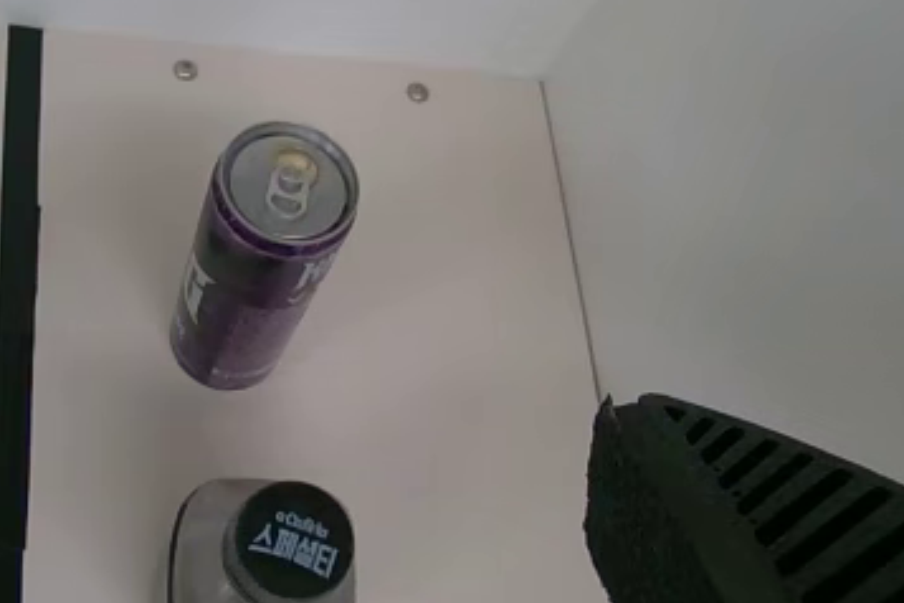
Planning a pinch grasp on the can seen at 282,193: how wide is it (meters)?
Something like 0.053 m.
